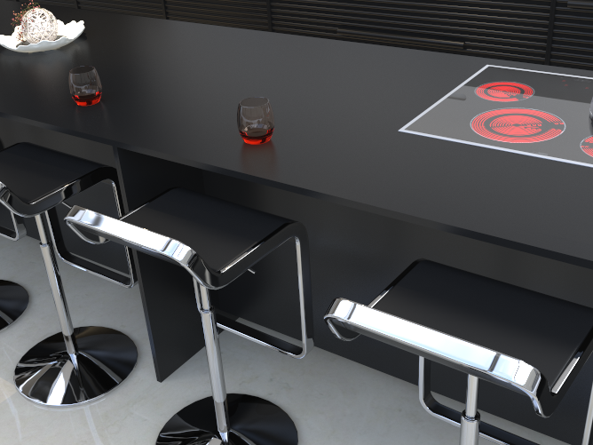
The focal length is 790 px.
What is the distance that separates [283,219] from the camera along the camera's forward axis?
6.31ft

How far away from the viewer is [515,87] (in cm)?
226

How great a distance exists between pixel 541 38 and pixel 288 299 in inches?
66.8

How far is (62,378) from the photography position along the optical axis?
2.52 metres

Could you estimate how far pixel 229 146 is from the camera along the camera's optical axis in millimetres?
2040

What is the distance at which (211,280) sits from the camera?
170 centimetres

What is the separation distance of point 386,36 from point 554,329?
2512 millimetres

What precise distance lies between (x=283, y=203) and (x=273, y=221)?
414 millimetres

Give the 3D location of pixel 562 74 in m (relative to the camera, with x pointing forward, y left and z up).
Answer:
(2.33, -0.76, 0.43)

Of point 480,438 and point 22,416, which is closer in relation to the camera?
point 480,438

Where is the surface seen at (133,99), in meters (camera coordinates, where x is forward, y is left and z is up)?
(2.40, 0.50, 0.38)

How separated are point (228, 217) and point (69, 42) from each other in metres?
1.42

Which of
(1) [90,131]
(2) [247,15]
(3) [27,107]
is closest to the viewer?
(1) [90,131]

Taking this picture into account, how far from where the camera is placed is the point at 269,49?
275cm

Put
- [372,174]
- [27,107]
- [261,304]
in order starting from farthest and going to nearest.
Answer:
[261,304] → [27,107] → [372,174]

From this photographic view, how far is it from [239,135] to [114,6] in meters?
3.01

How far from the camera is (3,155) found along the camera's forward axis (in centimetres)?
237

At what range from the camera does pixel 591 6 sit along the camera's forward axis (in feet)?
10.5

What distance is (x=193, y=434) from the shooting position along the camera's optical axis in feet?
7.41

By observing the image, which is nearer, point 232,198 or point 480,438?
point 480,438

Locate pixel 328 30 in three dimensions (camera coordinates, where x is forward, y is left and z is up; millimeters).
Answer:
(3954, -159, 952)

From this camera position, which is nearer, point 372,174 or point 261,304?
point 372,174

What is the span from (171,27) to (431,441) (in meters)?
1.84
